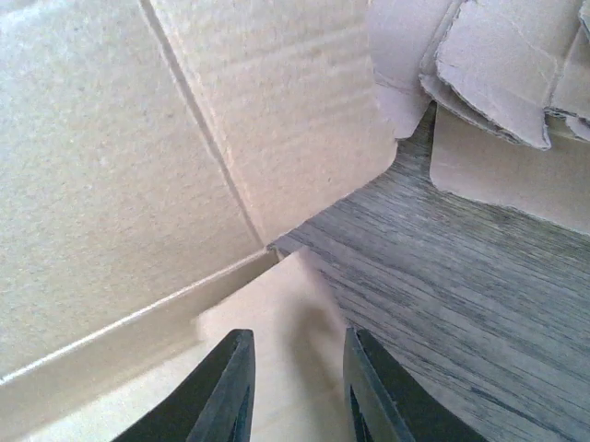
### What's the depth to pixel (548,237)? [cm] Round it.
Around 16cm.

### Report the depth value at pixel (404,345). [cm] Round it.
Somewhere near 15cm.

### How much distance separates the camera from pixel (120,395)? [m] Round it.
Estimated at 0.15m.

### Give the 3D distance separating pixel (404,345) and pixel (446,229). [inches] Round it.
About 2in apart.

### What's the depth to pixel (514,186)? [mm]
It's 153mm away.

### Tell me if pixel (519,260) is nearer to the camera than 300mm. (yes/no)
Yes

